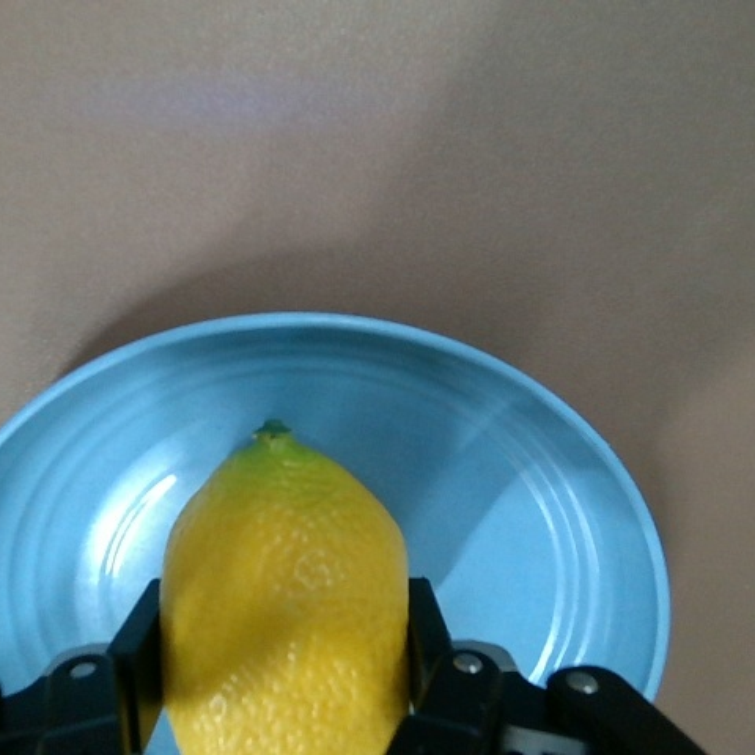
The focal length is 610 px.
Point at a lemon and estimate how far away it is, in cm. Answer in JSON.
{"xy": [283, 589], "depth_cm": 11.8}
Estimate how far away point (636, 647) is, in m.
0.16
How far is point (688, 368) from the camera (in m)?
0.16
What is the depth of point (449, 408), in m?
0.15
